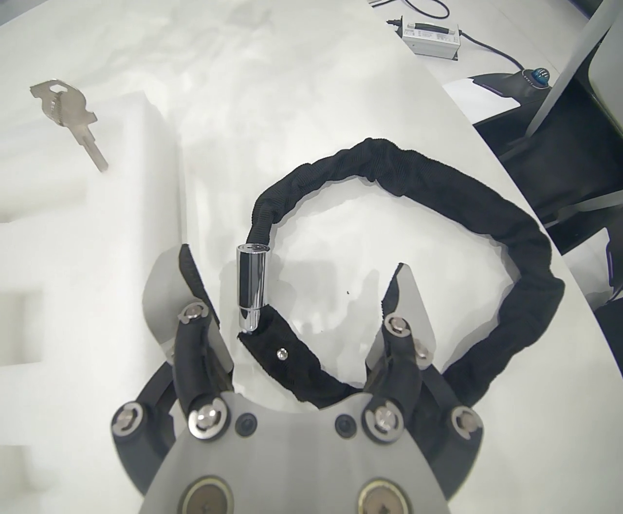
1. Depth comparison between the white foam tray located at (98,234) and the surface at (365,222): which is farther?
surface at (365,222)
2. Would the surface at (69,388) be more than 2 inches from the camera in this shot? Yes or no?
yes
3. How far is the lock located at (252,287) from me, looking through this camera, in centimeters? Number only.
12.9
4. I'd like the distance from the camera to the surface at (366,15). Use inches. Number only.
9.1
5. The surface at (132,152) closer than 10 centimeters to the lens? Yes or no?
no
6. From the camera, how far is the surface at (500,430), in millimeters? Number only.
141
